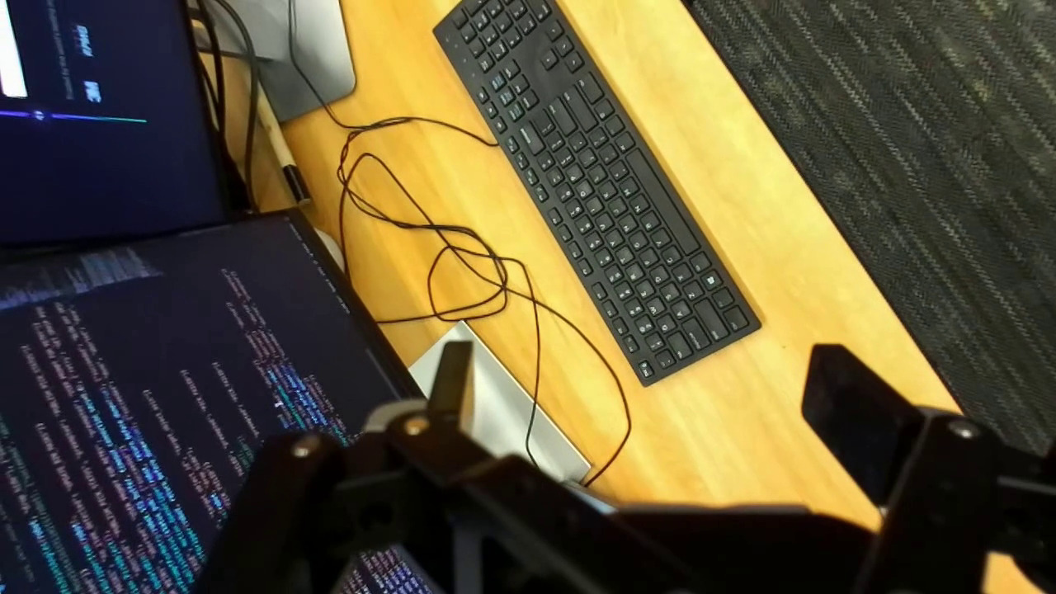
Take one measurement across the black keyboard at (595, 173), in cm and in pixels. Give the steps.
Actual size ≈ 13.0 cm
Endpoints: (539, 207), (645, 144)
Size in pixels = √((645 − 539)² + (207 − 144)²) = 123 px
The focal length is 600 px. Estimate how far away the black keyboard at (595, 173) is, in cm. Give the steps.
Distance = focal length × actual size ÷ size in pixels = 600 × 13.0 ÷ 123 = 63.4 cm
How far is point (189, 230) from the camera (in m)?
0.574
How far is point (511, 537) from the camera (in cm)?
8.2
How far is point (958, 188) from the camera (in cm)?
111.8
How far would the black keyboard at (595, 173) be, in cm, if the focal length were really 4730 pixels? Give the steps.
Distance = focal length × actual size ÷ size in pixels = 4730 × 13.0 ÷ 123 = 499.9 cm
